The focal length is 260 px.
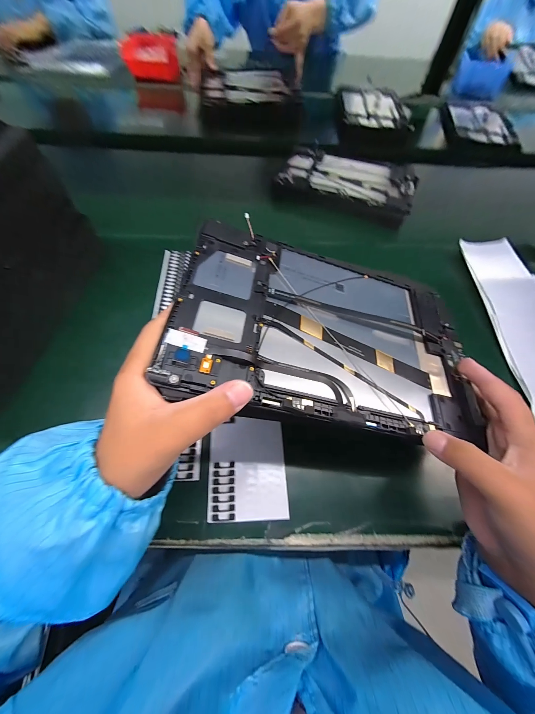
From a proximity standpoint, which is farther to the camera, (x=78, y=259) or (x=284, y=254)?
(x=78, y=259)

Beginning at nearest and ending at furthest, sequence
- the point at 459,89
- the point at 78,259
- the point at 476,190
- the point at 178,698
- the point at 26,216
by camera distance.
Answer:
1. the point at 178,698
2. the point at 26,216
3. the point at 78,259
4. the point at 476,190
5. the point at 459,89

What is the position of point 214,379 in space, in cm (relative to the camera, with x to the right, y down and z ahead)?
(-3.2, 1.3, 15.3)

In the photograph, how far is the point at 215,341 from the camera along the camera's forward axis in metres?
0.166

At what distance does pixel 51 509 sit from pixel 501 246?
0.592 metres

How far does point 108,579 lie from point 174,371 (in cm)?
11.7

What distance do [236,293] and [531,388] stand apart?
0.390 m

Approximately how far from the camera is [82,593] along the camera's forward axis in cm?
13.4

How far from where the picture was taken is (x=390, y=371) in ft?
0.647

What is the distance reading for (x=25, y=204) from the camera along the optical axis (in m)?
0.250

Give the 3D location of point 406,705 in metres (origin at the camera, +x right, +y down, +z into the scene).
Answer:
(0.081, 0.203, 0.151)

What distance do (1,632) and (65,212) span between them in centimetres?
36.8

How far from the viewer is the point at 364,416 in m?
0.170

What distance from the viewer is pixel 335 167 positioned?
0.497 meters

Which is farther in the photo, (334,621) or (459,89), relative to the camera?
(459,89)

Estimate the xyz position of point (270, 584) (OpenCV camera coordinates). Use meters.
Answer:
(0.003, 0.208, 0.237)

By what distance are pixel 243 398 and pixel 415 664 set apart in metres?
0.217

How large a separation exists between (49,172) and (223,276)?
256 mm

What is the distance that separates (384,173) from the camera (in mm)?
489

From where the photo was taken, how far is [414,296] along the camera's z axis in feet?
0.809

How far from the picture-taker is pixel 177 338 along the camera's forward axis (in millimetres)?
158

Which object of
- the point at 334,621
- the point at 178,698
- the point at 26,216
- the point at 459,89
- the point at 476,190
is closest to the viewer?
the point at 178,698

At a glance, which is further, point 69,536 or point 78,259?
point 78,259
